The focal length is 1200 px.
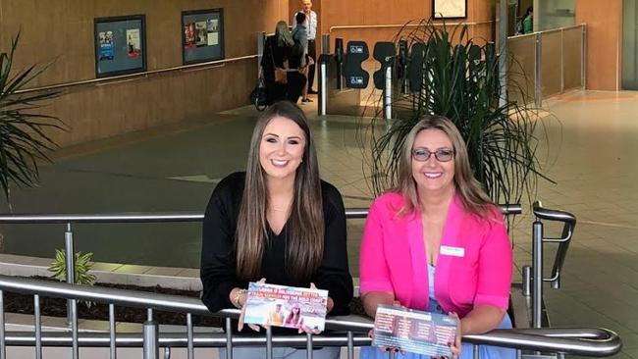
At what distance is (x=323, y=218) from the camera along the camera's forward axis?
13.5 ft

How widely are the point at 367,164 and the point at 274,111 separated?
8.77m

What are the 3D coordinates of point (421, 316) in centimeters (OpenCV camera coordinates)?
(31, 41, 361)

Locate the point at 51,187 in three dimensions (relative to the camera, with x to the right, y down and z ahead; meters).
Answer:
(-2.77, 0.09, 12.37)

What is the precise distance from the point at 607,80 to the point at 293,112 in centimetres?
1700

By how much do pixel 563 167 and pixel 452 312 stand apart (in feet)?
31.5

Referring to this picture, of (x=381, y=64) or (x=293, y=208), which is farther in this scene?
(x=381, y=64)

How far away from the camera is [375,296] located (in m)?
4.08

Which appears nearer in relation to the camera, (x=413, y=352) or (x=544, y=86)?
(x=413, y=352)

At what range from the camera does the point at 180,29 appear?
16922 millimetres

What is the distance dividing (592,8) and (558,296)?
13.1 m

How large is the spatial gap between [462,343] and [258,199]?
839 millimetres

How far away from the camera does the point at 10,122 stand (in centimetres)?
778

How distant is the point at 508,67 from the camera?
999 centimetres

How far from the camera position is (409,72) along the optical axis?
295 inches

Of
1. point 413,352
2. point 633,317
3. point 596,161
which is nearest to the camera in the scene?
point 413,352

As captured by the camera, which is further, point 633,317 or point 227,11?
point 227,11

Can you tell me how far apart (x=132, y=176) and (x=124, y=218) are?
685 centimetres

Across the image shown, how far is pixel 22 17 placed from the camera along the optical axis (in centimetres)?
1420

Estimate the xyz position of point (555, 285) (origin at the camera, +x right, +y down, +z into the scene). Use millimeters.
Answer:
(1394, 629, 7059)

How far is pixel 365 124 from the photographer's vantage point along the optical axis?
14.4 metres

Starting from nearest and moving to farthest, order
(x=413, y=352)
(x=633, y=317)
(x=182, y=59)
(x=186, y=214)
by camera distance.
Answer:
(x=413, y=352)
(x=186, y=214)
(x=633, y=317)
(x=182, y=59)

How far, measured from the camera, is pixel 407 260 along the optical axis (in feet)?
13.5
